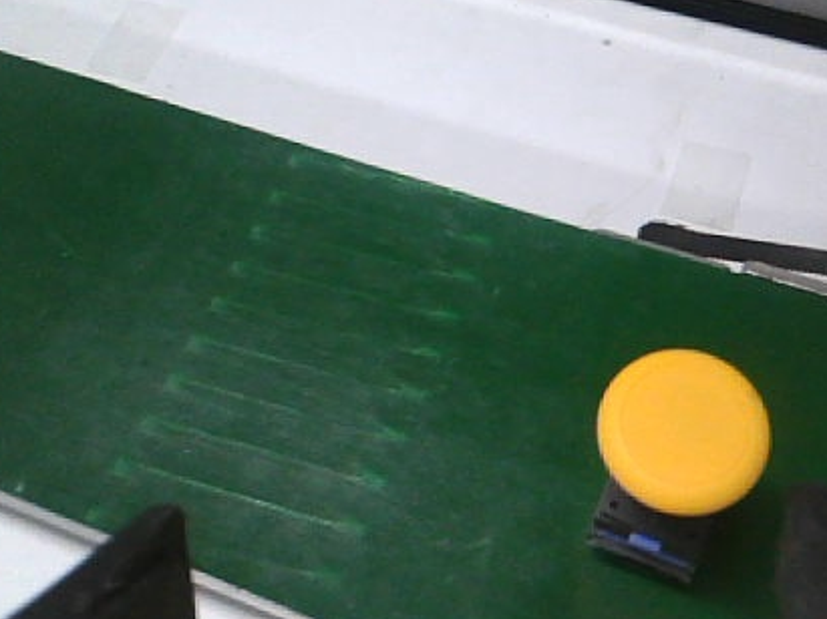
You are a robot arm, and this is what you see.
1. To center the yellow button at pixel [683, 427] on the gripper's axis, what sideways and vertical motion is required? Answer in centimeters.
right 4.5 cm, down 3.9 cm
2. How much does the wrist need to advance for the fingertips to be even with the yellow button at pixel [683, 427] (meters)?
0.111 m
